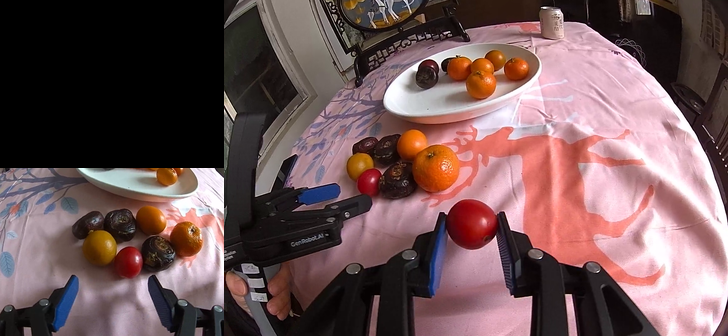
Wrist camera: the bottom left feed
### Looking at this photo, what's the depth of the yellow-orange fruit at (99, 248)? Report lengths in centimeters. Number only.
12.1

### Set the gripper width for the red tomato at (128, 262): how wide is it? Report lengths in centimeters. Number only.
2.8

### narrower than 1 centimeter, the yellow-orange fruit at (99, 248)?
No

